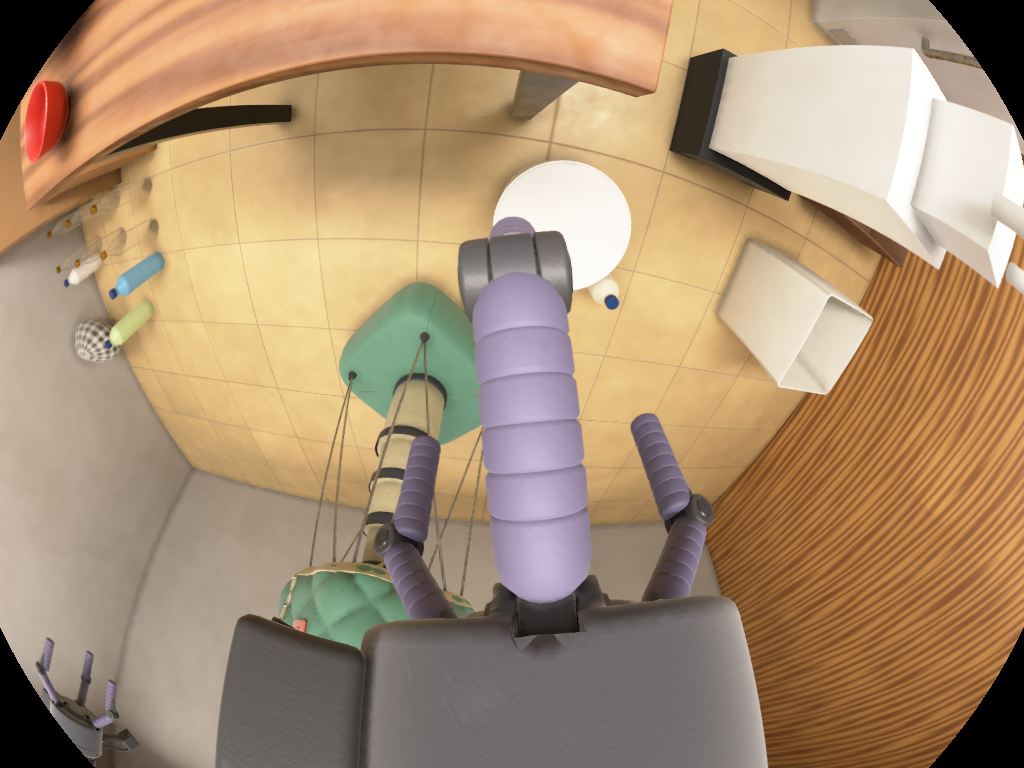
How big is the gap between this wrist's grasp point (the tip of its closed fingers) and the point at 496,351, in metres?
0.091

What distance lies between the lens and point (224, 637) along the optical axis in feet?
3.442

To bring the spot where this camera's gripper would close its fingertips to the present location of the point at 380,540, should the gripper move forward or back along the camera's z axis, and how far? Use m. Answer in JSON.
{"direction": "back", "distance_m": 0.020}

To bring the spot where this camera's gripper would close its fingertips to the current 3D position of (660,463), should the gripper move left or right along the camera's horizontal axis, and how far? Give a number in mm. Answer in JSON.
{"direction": "right", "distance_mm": 51}

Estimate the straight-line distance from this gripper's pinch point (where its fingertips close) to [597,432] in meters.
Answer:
1.440

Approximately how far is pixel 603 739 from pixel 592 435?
5.082 ft

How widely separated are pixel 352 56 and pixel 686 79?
3.263 ft

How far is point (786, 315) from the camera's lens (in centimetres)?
74.6

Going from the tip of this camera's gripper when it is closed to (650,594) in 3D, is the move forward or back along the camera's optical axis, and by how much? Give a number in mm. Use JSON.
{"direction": "back", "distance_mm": 54}

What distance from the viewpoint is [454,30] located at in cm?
11.5

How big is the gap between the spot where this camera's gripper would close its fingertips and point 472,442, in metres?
1.431

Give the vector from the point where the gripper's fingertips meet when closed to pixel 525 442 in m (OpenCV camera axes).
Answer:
(-0.005, 0.007, -0.093)

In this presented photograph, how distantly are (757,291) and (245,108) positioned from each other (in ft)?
4.995

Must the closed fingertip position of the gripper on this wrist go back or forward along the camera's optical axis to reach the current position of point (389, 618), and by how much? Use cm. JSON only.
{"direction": "forward", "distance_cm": 27.8}

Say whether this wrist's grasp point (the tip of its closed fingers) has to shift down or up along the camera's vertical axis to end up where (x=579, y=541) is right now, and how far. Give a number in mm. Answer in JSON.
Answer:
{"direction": "down", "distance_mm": 20}

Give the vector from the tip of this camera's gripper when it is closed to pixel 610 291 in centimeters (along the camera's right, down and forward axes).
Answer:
(25.6, -24.7, 73.2)

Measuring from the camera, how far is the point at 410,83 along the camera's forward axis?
62.6 cm

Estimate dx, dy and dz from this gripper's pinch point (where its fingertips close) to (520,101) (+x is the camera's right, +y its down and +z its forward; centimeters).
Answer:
(0.7, -45.0, 28.1)

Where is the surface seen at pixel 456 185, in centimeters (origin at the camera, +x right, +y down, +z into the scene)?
(-15.4, -55.2, 83.3)

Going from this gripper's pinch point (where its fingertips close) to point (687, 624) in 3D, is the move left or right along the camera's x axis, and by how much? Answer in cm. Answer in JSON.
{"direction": "right", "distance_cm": 1.7}
